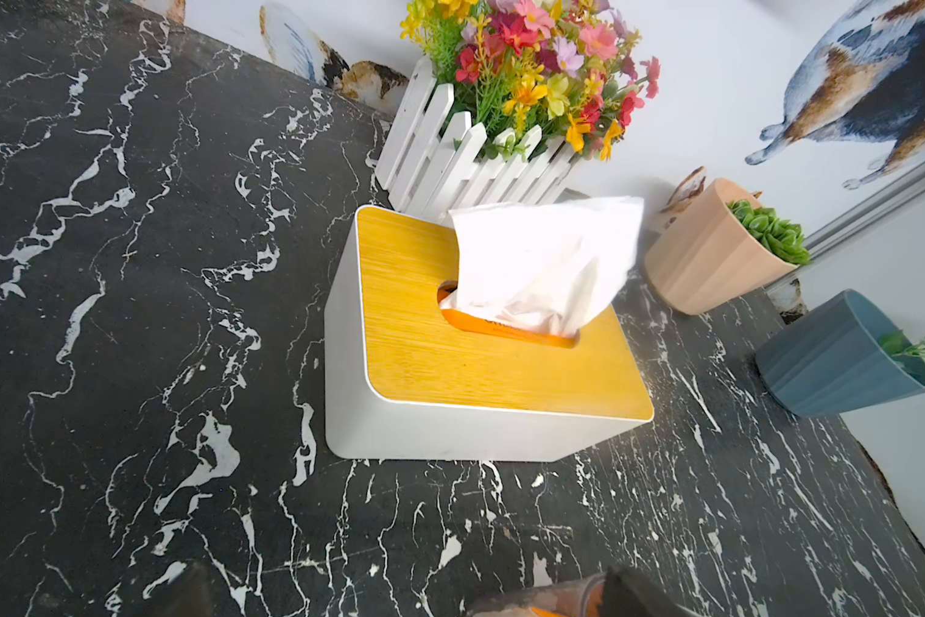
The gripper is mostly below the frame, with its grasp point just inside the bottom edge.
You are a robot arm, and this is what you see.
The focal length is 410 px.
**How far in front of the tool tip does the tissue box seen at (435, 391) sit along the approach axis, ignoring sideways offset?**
Roughly 11.7 cm.

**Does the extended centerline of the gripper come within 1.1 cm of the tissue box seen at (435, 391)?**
No.

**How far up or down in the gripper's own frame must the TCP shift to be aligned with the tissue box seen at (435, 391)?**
Down by 2.1 cm.

